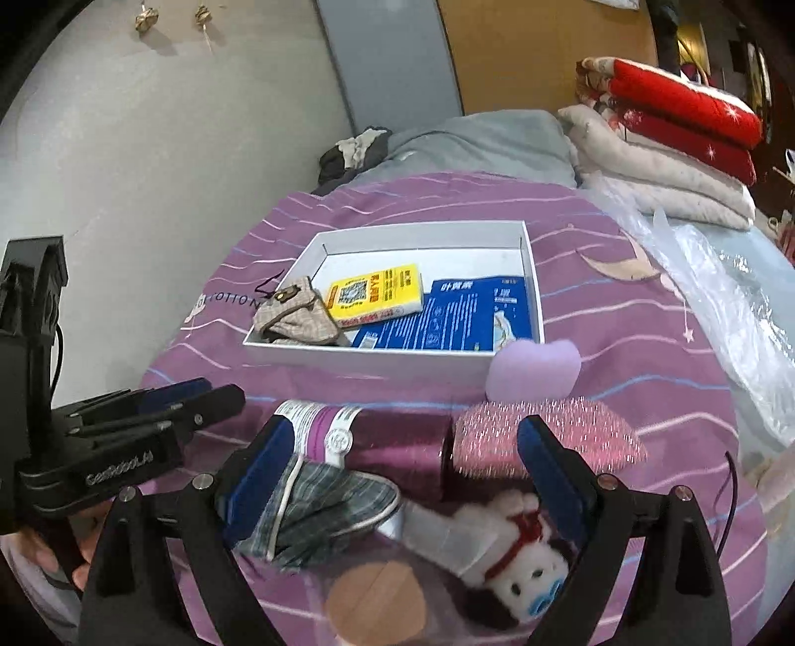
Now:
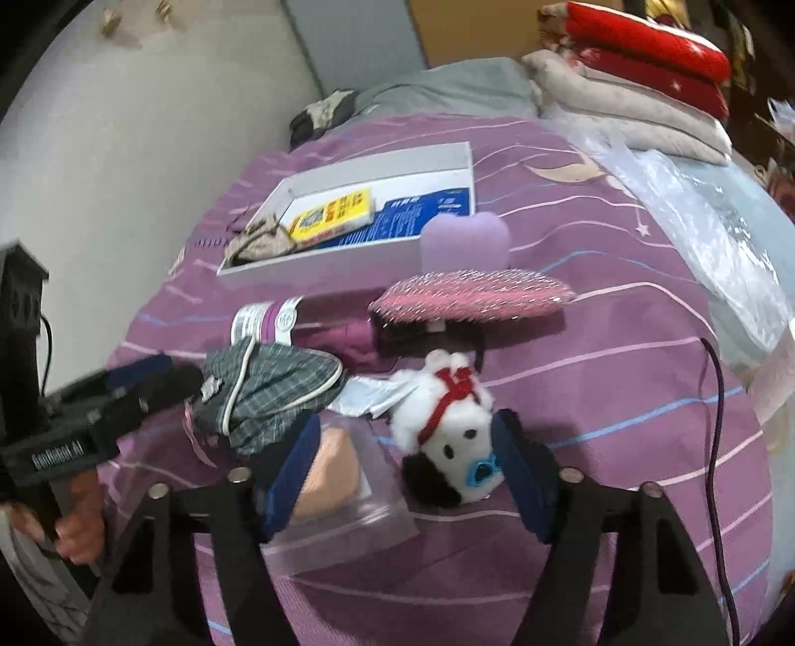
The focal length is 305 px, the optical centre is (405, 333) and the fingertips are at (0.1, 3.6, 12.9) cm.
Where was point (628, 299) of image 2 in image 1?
[680, 433]
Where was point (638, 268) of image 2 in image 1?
[688, 391]
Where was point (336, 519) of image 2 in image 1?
out of view
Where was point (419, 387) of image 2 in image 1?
[490, 530]
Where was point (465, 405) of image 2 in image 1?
[535, 547]
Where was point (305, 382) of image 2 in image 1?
[360, 512]
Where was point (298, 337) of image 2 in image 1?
[351, 459]
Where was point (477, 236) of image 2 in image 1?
[551, 369]
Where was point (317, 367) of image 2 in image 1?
[374, 497]
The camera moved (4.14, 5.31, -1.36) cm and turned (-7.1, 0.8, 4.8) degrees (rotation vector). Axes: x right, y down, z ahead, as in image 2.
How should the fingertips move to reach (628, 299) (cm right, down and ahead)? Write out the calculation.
Match in image 1: (680, 433)
Lens distortion: too large to triangulate
Depth ≈ 14.9 cm
Right of the camera ≈ 13.6 cm
Down from the camera ≈ -2.1 cm
From the fingertips = (right, down, depth) - fingertips = (13.6, -2.1, 14.9) - (0.1, 3.6, 12.9) = (13.5, -5.7, 2.0) cm
Between the fingers? no
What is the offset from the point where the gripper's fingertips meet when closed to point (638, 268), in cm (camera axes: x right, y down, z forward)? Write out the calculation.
Match in image 1: (688, 391)
Lens distortion: too large to triangulate
Depth ≈ 17.0 cm
Right of the camera ≈ 17.0 cm
Down from the camera ≈ -4.7 cm
From the fingertips = (right, down, depth) - fingertips = (17.0, -4.7, 17.0) - (0.1, 3.6, 12.9) = (16.9, -8.3, 4.1) cm
Between the fingers? no
